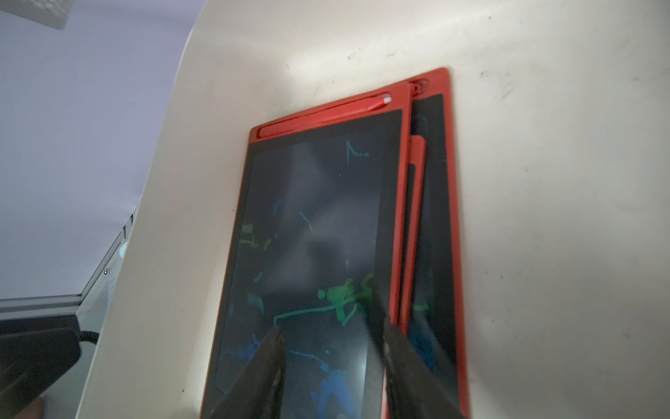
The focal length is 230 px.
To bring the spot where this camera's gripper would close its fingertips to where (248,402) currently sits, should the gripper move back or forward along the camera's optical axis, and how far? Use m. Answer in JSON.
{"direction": "back", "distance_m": 0.034}

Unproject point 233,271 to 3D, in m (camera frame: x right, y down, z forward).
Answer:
(-0.076, 0.048, 0.183)

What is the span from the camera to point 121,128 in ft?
0.935

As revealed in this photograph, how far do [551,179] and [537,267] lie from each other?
3.3 centimetres

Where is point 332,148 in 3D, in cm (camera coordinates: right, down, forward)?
(0.1, -3.3, 14.7)

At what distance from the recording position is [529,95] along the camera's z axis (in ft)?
0.331

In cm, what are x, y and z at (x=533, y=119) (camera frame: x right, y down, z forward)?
(8.5, -3.4, 9.9)

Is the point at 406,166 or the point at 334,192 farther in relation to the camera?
the point at 334,192

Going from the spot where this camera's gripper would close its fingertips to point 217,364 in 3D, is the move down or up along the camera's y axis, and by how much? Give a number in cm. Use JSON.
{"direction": "down", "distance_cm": 6.0}

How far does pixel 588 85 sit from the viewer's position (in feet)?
0.296

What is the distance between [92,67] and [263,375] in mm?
322

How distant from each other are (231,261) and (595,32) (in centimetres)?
23.1

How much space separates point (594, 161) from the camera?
87 millimetres

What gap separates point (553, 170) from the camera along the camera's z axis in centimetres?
9.3

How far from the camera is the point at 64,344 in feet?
0.344

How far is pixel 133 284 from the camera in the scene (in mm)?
160

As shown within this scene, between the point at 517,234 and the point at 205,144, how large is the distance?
200 millimetres

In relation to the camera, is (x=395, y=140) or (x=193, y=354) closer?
(x=395, y=140)

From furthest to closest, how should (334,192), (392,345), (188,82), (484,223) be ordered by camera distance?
(188,82) → (334,192) → (484,223) → (392,345)

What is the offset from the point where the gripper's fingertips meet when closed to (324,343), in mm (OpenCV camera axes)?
(-4, 19, 32)

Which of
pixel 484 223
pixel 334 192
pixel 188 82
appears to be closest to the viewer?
pixel 484 223

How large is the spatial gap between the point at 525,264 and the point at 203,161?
204 millimetres

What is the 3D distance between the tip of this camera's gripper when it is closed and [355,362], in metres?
0.032

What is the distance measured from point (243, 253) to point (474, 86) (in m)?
0.176

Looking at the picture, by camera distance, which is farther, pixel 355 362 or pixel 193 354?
pixel 193 354

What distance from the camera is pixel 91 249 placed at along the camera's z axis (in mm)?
395

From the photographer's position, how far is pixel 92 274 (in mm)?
435
